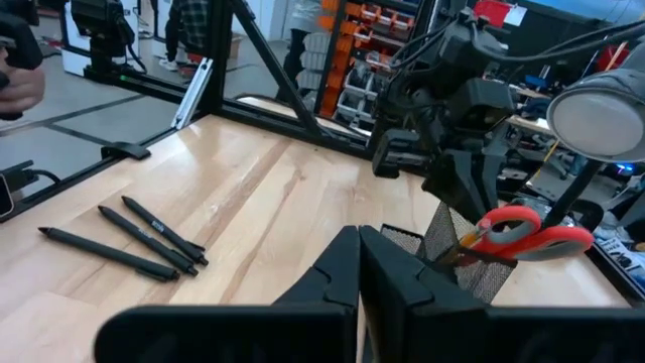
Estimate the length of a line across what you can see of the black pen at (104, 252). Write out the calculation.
Actual size ≈ 13.7 cm
Edge pixels: (40, 230), (178, 278)
Apparent size = √((178 − 40)² + (278 − 230)²) = 146 px
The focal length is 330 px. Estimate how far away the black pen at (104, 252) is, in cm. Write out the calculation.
Depth = focal length × actual size ÷ apparent size = 330 × 13.7 ÷ 146 = 31.0 cm
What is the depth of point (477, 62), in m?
0.323
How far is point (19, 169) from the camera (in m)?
0.317
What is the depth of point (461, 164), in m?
0.310
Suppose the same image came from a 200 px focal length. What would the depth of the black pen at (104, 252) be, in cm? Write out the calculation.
Depth = focal length × actual size ÷ apparent size = 200 × 13.7 ÷ 146 = 18.8 cm
